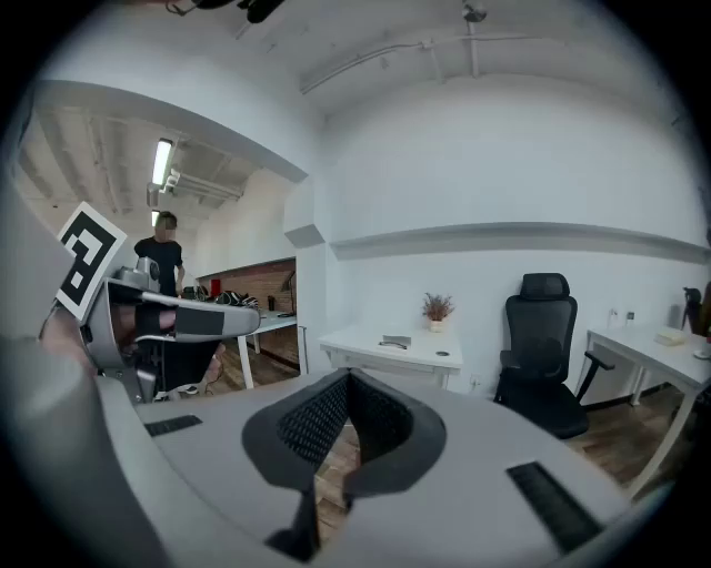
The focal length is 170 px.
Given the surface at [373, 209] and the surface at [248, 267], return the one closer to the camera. The surface at [373, 209].
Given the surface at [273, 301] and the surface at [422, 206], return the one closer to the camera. The surface at [422, 206].
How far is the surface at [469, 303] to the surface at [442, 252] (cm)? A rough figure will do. 42 cm.
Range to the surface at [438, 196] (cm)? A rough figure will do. 101 cm.
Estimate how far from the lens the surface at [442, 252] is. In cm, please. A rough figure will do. 114 cm.
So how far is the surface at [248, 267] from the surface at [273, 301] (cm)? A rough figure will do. 86 cm.
